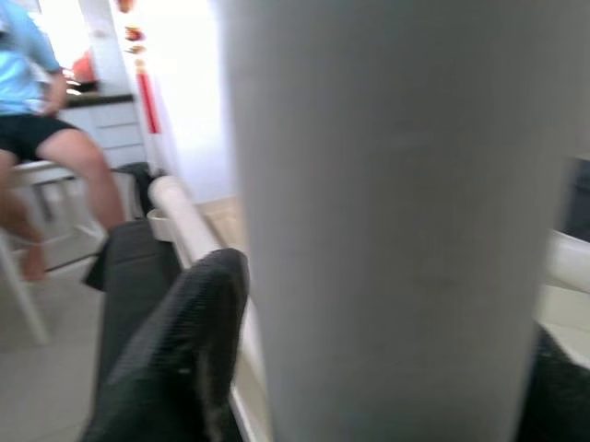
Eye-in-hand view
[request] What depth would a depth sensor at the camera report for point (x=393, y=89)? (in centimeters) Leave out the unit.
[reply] 4.1
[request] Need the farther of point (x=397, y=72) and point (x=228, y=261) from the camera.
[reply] point (x=228, y=261)
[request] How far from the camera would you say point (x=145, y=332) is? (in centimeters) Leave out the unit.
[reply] 6.4
